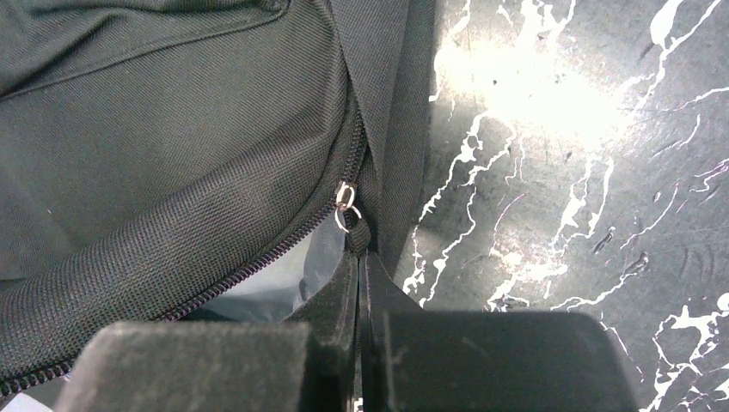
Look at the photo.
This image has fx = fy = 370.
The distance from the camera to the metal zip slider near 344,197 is 5.9 inches.
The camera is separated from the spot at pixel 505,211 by 8.4 inches.
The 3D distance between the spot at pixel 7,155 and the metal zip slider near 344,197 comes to 8.8 inches.
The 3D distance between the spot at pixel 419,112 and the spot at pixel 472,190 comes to 2.2 inches.
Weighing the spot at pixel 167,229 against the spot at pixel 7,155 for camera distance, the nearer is the spot at pixel 167,229.
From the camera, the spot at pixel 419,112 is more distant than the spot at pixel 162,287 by 3.2 inches.
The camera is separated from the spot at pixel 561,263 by 8.3 inches.
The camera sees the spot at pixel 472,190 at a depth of 8.4 inches.
